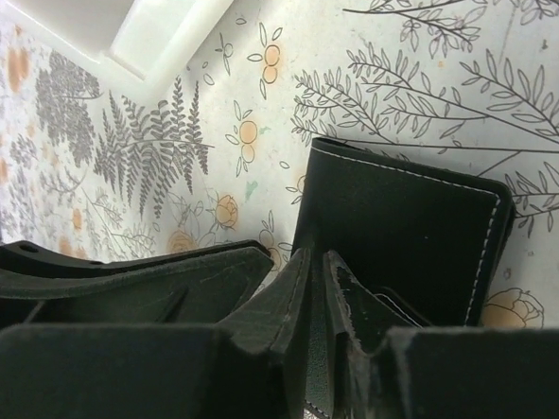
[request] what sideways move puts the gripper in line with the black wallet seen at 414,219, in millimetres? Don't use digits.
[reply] thirty millimetres to the right
